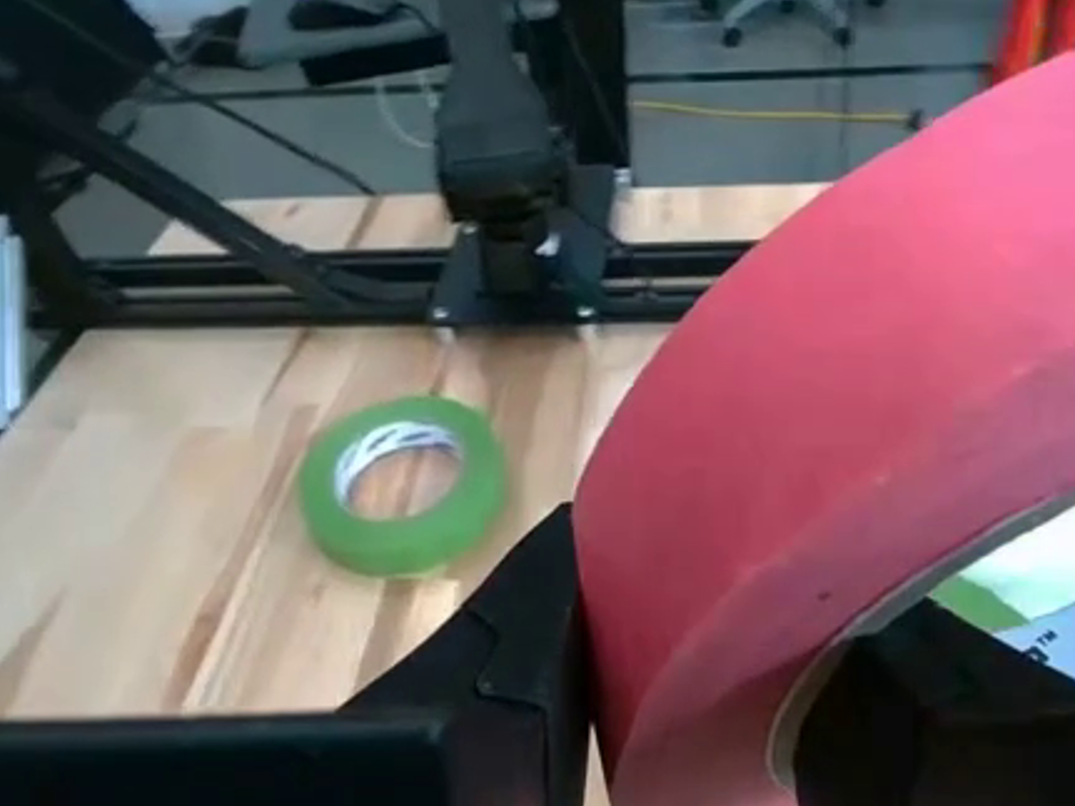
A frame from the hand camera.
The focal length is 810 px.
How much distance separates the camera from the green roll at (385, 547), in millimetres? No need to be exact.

Approximately 454 mm.

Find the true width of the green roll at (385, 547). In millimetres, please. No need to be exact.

Approximately 120 mm.

